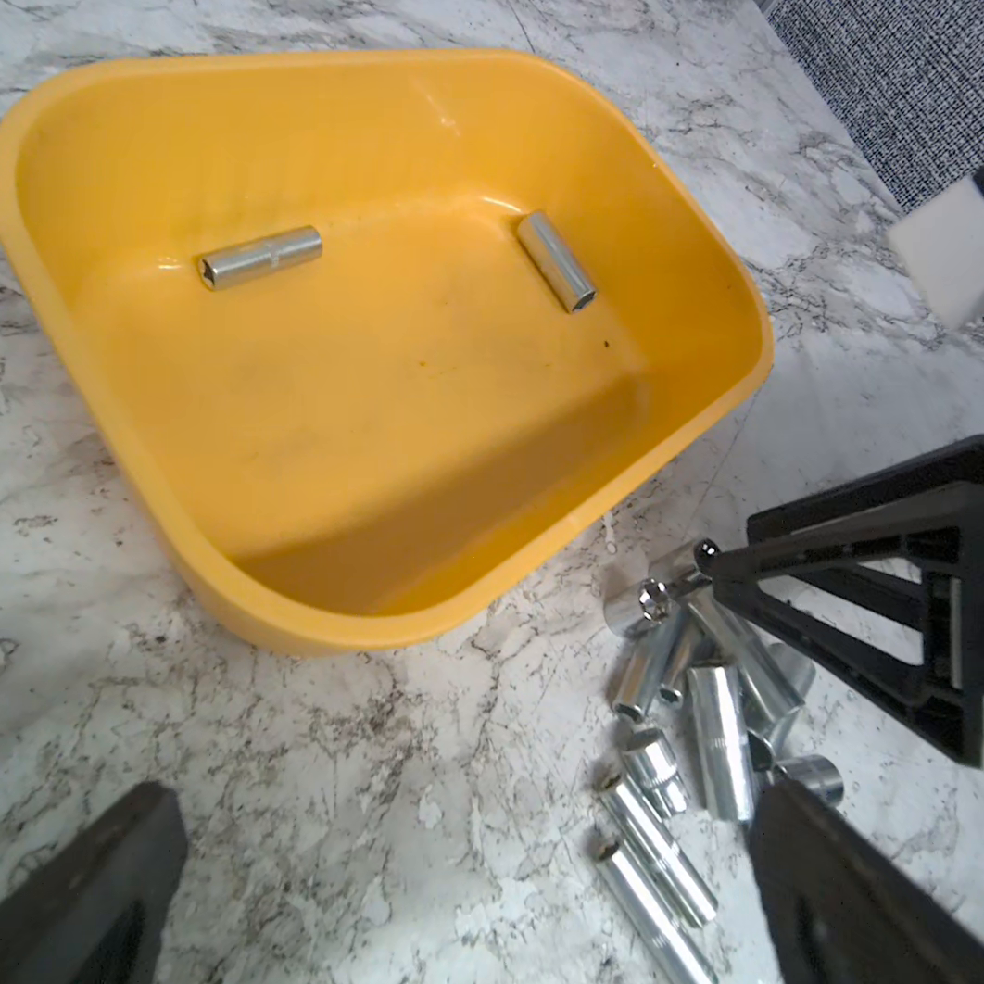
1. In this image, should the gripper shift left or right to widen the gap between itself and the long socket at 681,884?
left
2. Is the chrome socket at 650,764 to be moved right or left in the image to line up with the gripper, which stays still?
left
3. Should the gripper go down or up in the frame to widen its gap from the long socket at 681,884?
up
